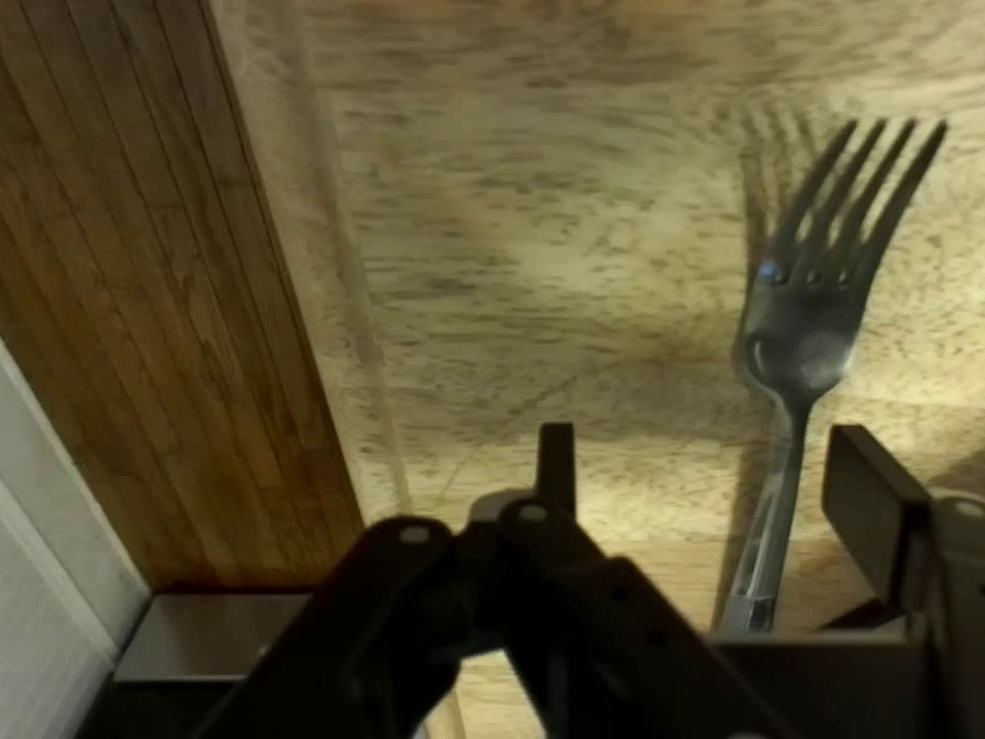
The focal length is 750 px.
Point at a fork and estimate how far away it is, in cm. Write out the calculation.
Location: (823, 253)
Edge pixels: (736, 343), (840, 380)
Span in pixels = √((840 - 736)² + (380 - 343)²) = 110 px
Physical span ≈ 2.5 cm
Distance = focal length · physical span / span in pixels = 750 · 2.5 / 110 = 17.0 cm
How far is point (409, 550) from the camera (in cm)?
11.1
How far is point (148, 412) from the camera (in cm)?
137.9
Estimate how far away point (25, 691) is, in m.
1.365
